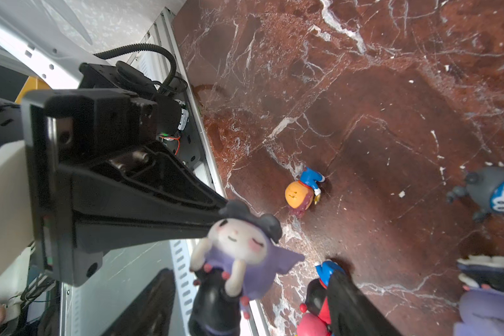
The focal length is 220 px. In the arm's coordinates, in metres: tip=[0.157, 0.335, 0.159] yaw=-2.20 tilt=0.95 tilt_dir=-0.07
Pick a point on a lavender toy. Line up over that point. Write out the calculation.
Lavender toy: pixel (503, 321)
Going straight down, the gripper lands at: (245, 278)
Gap right in the picture ≈ 0.096 m
Gap up in the picture ≈ -0.029 m
Picture right, in the arm's axes = (cos(yaw), sin(yaw)) = (cos(-2.20), sin(-2.20)) = (-0.589, -0.808)
Picture up, in the arm's axes = (-sin(yaw), cos(yaw)) = (0.808, -0.589)
Move = gap right × picture right + gap up × picture up = 0.096 × (-0.589, -0.808) + (-0.029) × (0.808, -0.589) = (-0.080, -0.060) m
Target = tip + move = (0.157, 0.335) + (-0.080, -0.060) = (0.077, 0.275) m
Length of the move = √((-0.080)² + (-0.060)²) = 0.100 m
Already lined up (within 0.02 m)? 0.100 ≥ 0.02, so no
